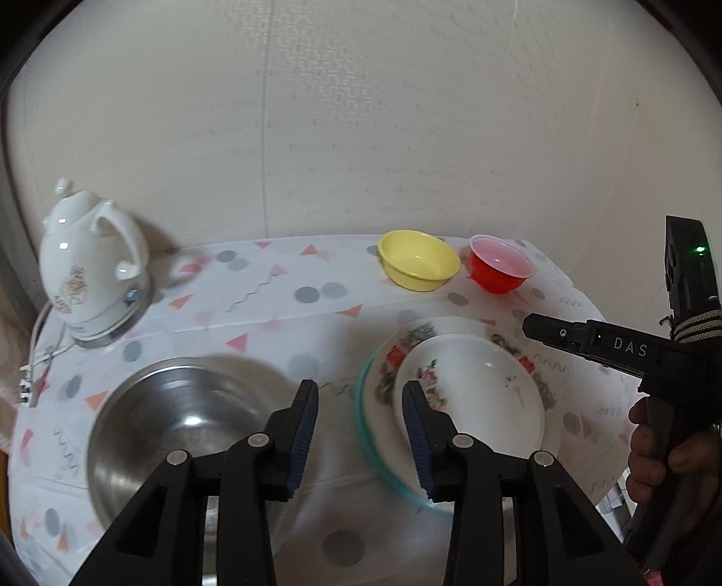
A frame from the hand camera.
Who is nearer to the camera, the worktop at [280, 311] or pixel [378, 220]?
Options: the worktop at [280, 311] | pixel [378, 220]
the worktop at [280, 311]
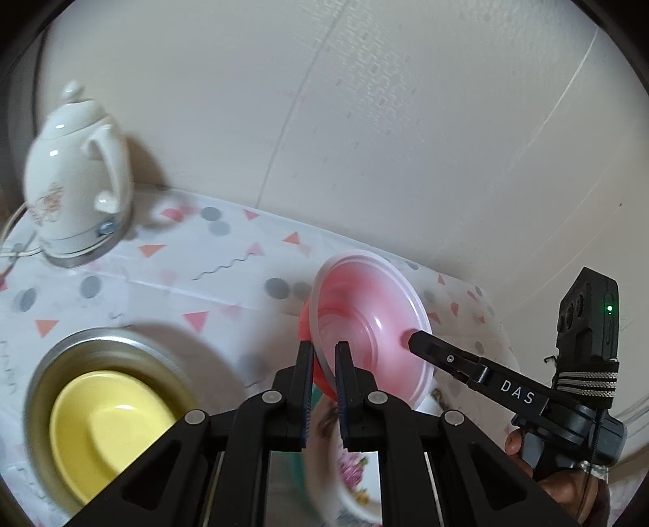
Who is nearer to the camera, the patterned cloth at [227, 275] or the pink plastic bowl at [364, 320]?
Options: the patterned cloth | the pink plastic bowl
the pink plastic bowl
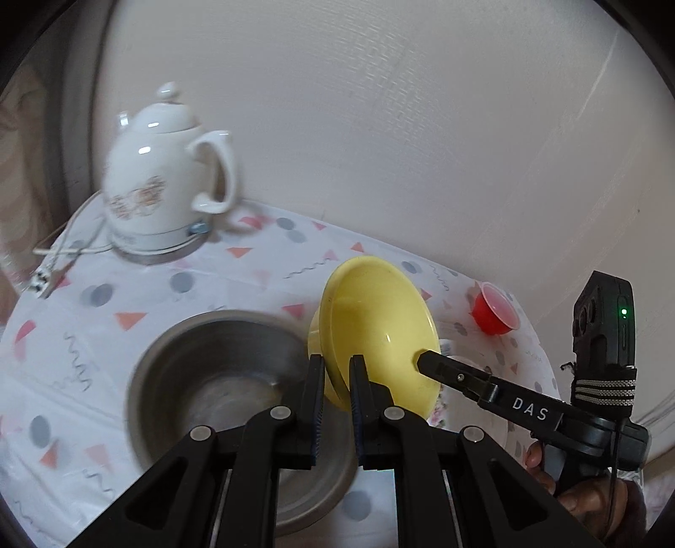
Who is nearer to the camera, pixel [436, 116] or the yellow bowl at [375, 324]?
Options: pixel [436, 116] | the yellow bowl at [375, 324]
the yellow bowl at [375, 324]
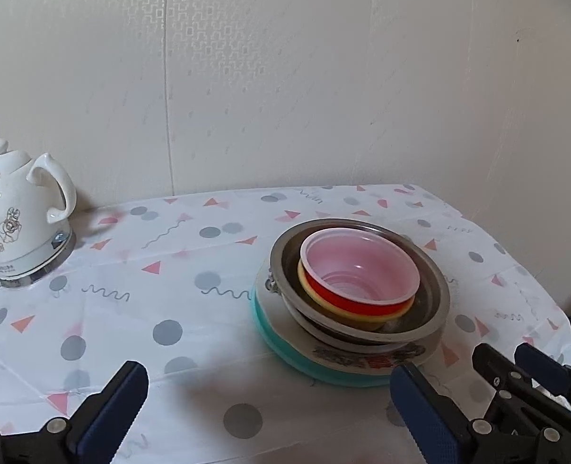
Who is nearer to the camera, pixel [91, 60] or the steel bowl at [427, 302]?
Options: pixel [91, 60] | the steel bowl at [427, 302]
the steel bowl at [427, 302]
